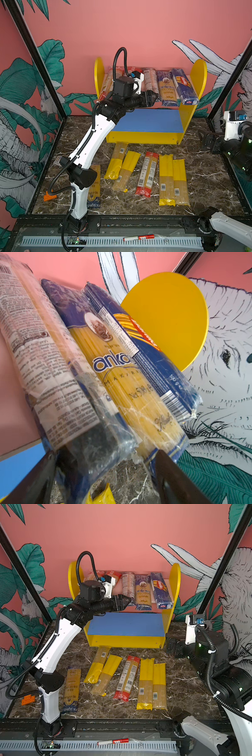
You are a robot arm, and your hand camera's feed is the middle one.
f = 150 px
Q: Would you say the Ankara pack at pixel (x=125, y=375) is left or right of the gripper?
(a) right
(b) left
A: (a)
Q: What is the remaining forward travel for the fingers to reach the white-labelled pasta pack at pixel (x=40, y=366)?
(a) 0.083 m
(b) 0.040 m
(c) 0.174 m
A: (b)
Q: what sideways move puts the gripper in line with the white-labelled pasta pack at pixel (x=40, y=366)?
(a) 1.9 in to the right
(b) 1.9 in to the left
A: (b)
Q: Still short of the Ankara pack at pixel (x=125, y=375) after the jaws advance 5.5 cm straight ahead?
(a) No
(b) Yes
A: (b)
